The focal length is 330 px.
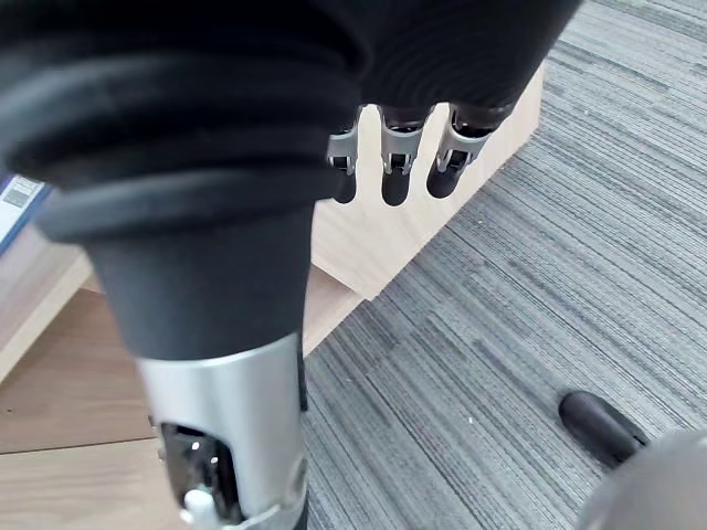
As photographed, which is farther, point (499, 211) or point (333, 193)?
point (499, 211)

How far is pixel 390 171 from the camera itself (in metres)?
0.172

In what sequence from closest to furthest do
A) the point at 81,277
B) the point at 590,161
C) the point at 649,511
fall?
the point at 649,511
the point at 81,277
the point at 590,161

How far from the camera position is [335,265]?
549 mm

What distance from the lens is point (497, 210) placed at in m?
0.637

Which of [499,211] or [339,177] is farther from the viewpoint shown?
[499,211]

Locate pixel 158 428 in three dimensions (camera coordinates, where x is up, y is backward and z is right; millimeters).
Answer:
(-29, -65, -36)

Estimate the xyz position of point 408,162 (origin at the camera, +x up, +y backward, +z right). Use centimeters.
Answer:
(5.7, -16.4, 3.1)

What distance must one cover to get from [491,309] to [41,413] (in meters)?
0.689

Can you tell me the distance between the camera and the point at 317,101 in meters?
0.051

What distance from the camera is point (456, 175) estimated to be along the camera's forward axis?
0.536 feet

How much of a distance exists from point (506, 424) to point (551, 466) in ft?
0.258

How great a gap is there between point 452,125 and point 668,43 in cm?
81.0

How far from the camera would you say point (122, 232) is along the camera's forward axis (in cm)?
4.9

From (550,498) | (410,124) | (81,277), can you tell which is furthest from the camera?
(550,498)

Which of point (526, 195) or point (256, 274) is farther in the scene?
point (526, 195)

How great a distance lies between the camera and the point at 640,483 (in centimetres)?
17.2

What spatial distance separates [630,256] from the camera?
1.727 ft

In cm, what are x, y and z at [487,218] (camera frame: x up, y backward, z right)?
(11.6, -64.1, 27.5)

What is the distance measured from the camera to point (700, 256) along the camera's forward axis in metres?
0.485

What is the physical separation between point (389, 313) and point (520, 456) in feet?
1.042

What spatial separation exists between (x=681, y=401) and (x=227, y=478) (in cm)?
64.0

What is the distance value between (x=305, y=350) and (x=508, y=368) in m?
0.386
